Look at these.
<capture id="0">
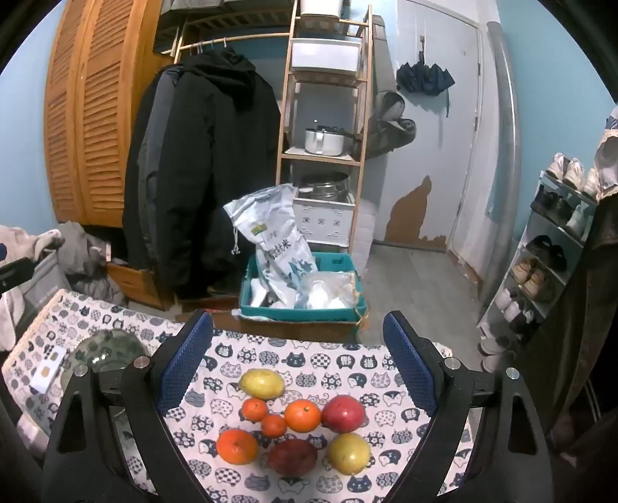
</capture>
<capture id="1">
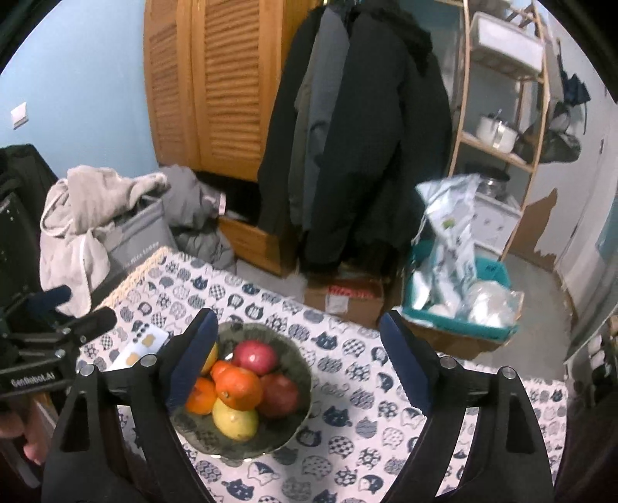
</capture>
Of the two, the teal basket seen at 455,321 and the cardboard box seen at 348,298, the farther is the cardboard box.
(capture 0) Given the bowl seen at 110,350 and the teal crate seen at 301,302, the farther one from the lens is the teal crate.
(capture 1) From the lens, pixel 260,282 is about 1015 millimetres away.
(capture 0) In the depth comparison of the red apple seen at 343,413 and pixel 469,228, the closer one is the red apple seen at 343,413.
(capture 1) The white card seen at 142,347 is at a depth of 373 millimetres.
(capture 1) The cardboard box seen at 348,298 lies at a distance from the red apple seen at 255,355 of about 480 millimetres.
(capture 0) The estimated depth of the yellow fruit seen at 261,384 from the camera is 357 millimetres.
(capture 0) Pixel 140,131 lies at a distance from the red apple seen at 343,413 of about 903 millimetres.
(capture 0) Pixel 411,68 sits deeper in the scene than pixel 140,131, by 437 millimetres.
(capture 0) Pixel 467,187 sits 1422 millimetres from the camera.
